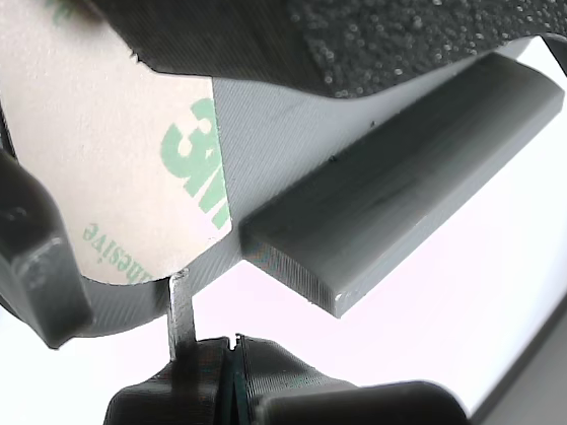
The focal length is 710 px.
(1) Depth of the spot at (x=225, y=94) from the viewer? Report lengths in m.
Solution: 0.102m
(2) Please tell me the depth of the adhesive tape @ (x=115, y=160) as seen from the camera. Report lengths in m. If it isn't there, say "unknown".
Solution: 0.090m
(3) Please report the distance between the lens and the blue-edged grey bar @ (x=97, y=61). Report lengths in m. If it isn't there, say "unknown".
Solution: unknown
(4) i need the depth for the grey bar @ (x=408, y=174)
Report lengths in m. If it isn't there, say "unknown".
Solution: 0.128m
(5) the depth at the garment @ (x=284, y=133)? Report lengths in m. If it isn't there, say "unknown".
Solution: unknown
